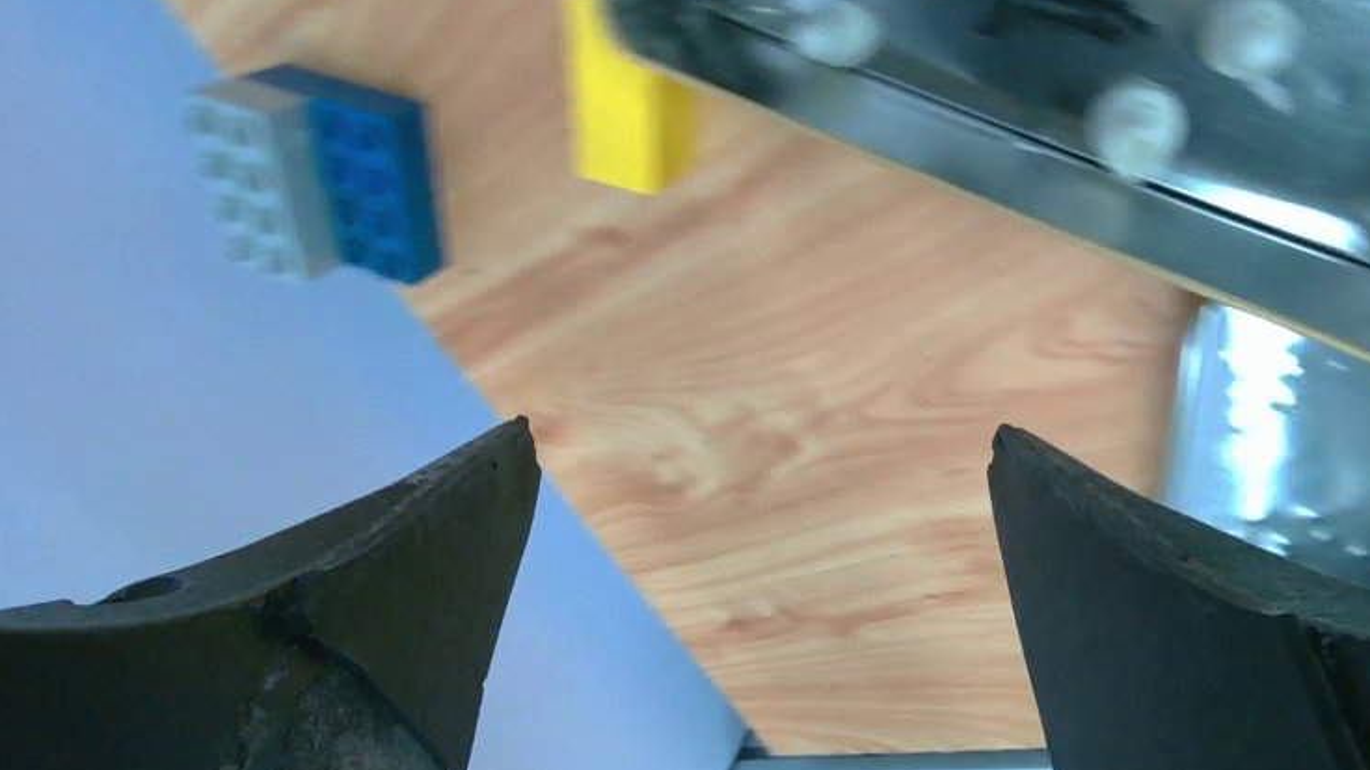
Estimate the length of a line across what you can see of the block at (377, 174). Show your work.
Actual span ≈ 7.4 cm
Edge pixels: (327, 75), (428, 274)
Span in the image = √((428 − 327)² + (274 − 75)²) = 223 px
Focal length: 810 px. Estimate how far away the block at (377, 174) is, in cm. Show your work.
Depth = focal length × actual span / span in the image = 810 × 7.4 / 223 = 26.9 cm
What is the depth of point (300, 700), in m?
0.073
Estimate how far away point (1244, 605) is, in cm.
7.3
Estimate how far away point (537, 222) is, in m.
0.277
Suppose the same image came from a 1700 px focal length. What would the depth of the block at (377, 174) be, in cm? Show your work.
Depth = focal length × actual span / span in the image = 1700 × 7.4 / 223 = 56.4 cm
